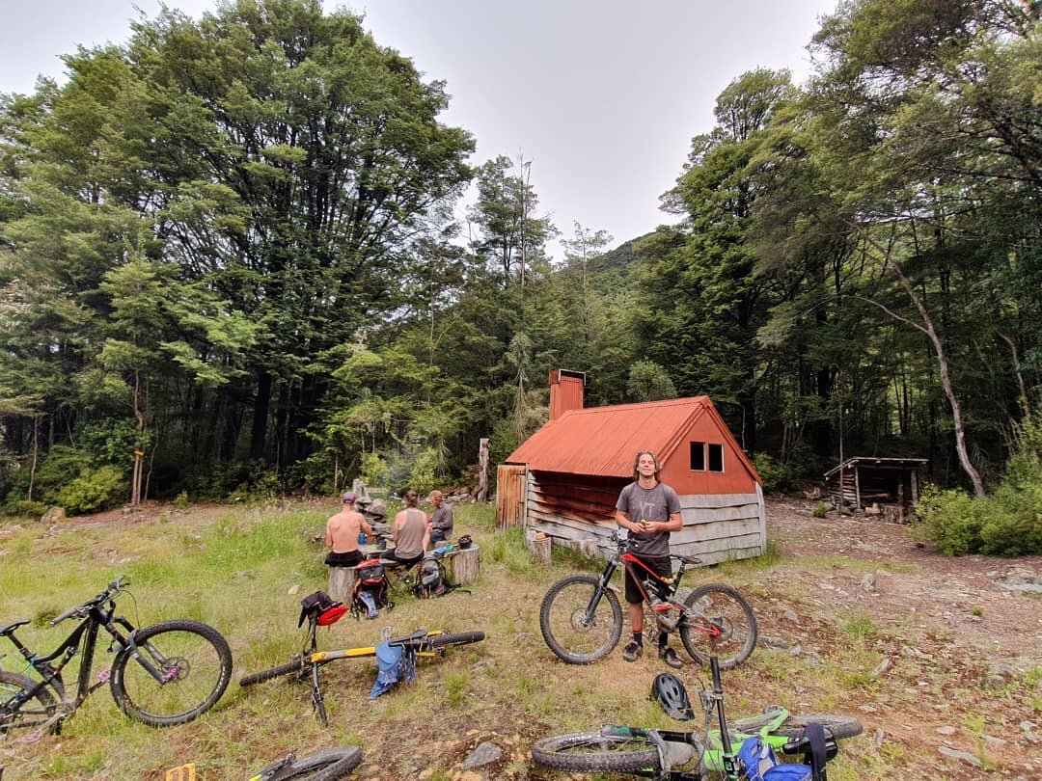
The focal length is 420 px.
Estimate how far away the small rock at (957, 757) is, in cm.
303.5
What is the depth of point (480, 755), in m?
3.109
